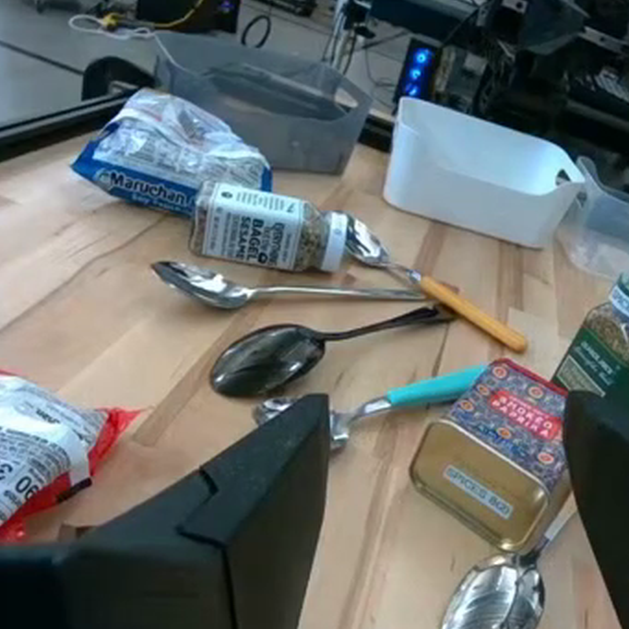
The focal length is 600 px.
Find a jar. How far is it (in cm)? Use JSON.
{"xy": [262, 229], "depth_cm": 41.5}
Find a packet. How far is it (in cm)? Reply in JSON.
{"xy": [166, 148], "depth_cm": 43.9}
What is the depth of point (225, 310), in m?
0.377
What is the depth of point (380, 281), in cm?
47.0
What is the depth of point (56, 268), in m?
0.362
